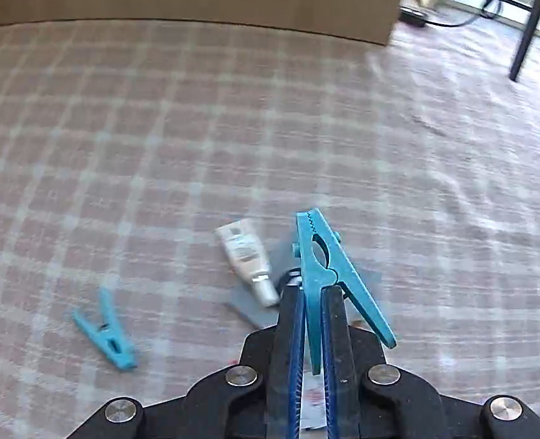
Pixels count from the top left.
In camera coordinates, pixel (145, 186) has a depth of 26 centimetres.
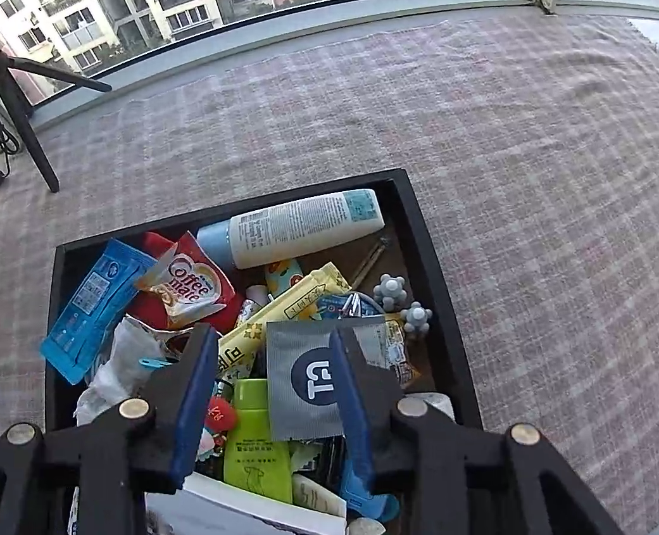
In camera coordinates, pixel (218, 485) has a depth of 18 centimetres.
